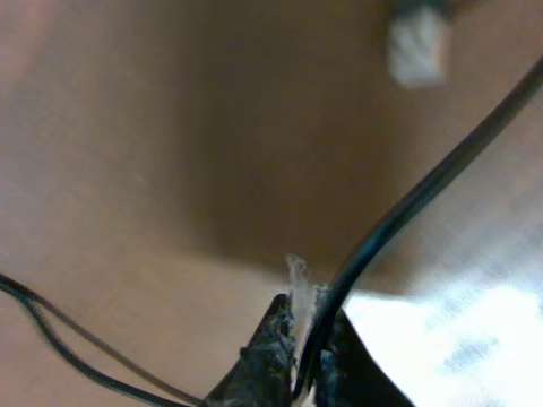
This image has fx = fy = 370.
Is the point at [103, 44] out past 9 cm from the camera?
Yep.
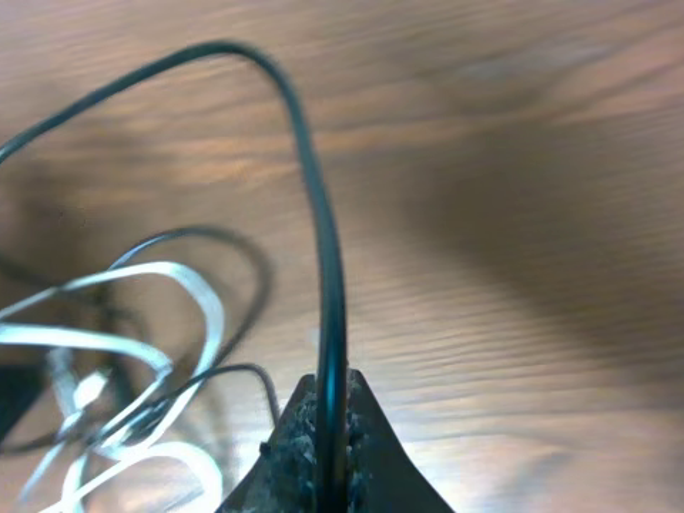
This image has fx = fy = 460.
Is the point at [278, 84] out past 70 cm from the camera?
Nope.
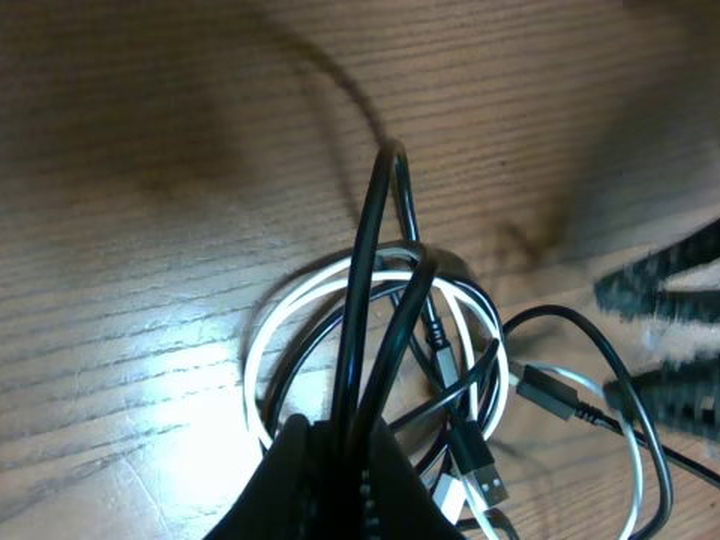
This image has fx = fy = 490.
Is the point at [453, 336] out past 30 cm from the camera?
Nope.
